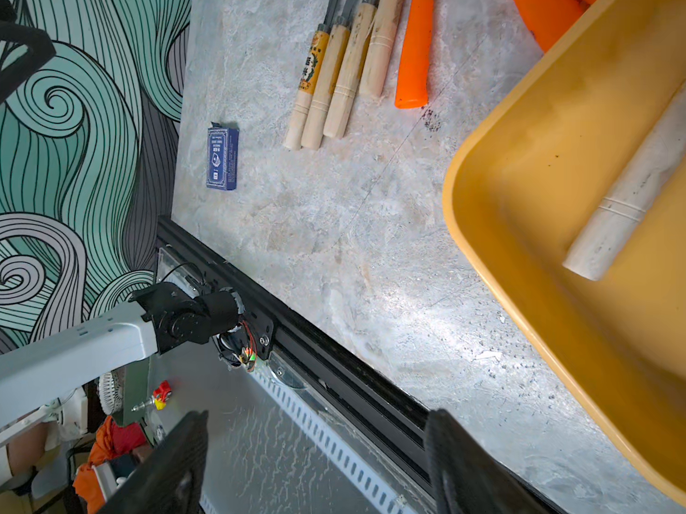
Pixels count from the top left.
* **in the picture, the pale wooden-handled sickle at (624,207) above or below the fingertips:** above
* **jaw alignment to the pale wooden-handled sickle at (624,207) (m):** 0.204 right, then 0.018 up
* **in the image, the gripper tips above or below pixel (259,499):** above
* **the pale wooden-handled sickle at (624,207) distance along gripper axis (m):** 0.134
